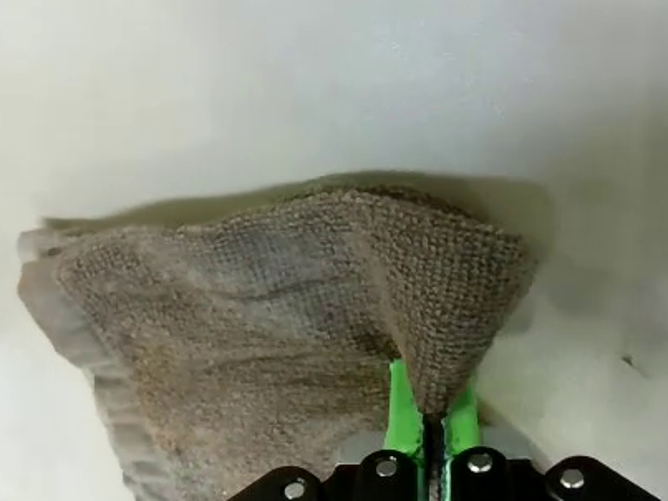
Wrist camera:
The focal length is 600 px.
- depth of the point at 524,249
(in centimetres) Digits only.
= 12.6
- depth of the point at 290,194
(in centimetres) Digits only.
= 14.8
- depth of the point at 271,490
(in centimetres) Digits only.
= 9.8
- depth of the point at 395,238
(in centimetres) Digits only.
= 12.9
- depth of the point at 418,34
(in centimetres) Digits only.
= 12.3
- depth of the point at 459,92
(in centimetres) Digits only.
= 12.5
